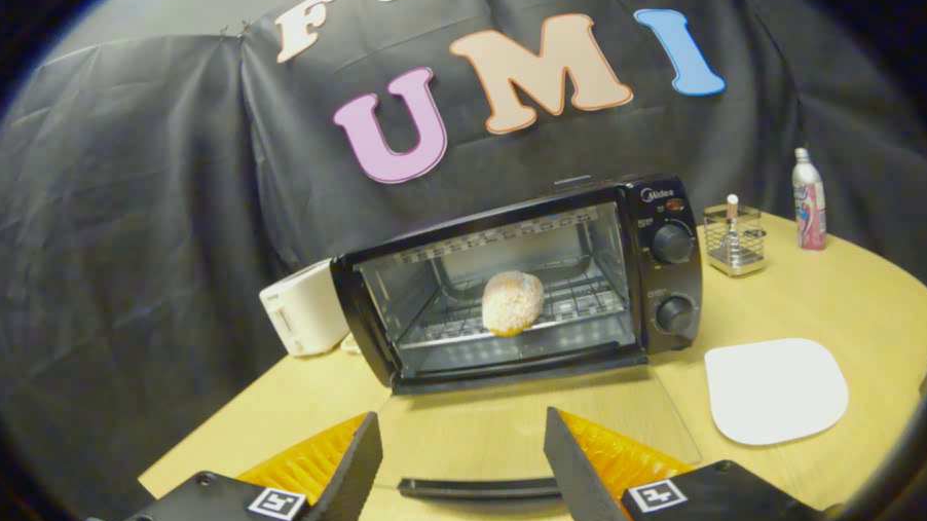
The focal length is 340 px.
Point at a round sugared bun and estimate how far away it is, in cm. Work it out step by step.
Position in the image: (512, 301)
Opposite edges: (482, 303), (543, 303)
Apparent size = 543 - 482 = 61 px
Real size ~ 5.5 cm
Distance from the camera = focal length * real size / apparent size = 340 * 5.5 / 61 = 30.7 cm
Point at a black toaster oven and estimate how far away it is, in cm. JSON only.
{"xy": [668, 261], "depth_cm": 23.9}
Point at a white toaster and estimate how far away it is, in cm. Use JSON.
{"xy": [303, 309], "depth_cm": 55.5}
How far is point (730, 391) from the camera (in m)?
0.210
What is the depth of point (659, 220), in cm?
23.8
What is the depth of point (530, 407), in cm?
29.9
